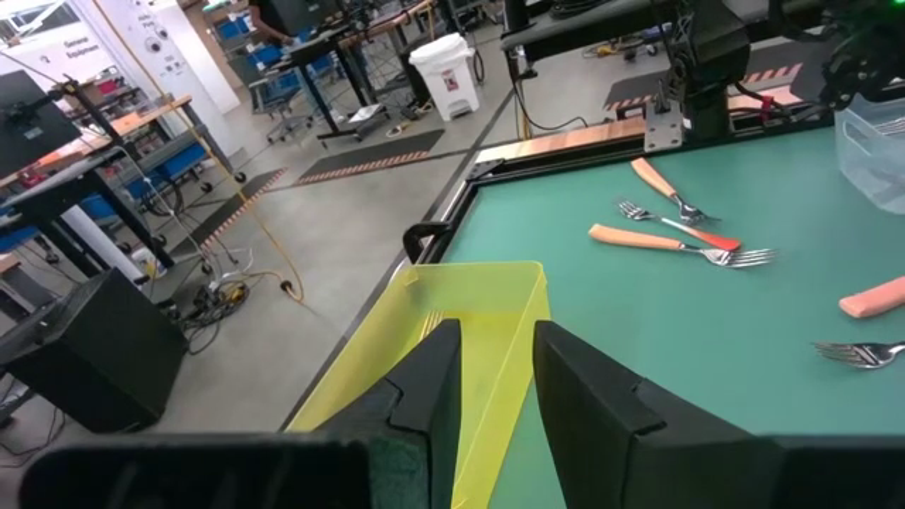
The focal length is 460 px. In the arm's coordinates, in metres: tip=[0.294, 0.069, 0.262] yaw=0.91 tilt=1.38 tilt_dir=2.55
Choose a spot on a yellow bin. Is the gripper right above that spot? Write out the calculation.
Yellow bin: pixel (488, 294)
Where the gripper would land: below the image
Offset right in the image ≈ -0.056 m
Offset up in the image ≈ 0.333 m
Image right, in the arm's axes = (cos(yaw), sin(yaw)) = (cos(0.91), sin(0.91)) = (0.614, 0.790)
Image up, in the arm's axes = (-sin(yaw), cos(yaw)) = (-0.790, 0.614)
Move = offset right × image right + offset up × image up = -0.056 × (0.614, 0.790) + 0.333 × (-0.790, 0.614) = (-0.297, 0.160) m
Goal = tip + move = (0.294, 0.069) + (-0.297, 0.160) = (-0.003, 0.229) m
Distance to move = √((-0.297)² + 0.160²) = 0.337 m
Lined up (within 0.02 m)? 0.337 ≥ 0.02, so no
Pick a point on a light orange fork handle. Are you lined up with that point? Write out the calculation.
Light orange fork handle: pixel (878, 299)
Where the gripper would land: below the image
Offset right in the image ≈ 0.251 m
Offset up in the image ≈ 0.203 m
Image right, in the arm's axes = (cos(yaw), sin(yaw)) = (cos(0.91), sin(0.91)) = (0.614, 0.790)
Image up, in the arm's axes = (-sin(yaw), cos(yaw)) = (-0.790, 0.614)
Move = offset right × image right + offset up × image up = 0.251 × (0.614, 0.790) + 0.203 × (-0.790, 0.614) = (-0.006, 0.323) m
Goal = tip + move = (0.294, 0.069) + (-0.006, 0.323) = (0.288, 0.392) m
Distance to move = √((-0.006)² + 0.323²) = 0.323 m
Lined up (within 0.02 m)? 0.323 ≥ 0.02, so no
